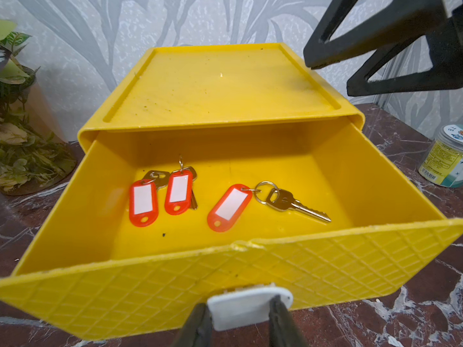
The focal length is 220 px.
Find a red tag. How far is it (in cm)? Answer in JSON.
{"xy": [228, 209], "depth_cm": 16.9}
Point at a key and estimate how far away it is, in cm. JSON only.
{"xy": [284, 203], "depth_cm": 17.3}
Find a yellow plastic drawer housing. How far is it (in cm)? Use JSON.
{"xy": [232, 107], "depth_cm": 16.1}
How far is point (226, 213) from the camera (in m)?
0.167
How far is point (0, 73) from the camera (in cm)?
29.1
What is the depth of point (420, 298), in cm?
28.1
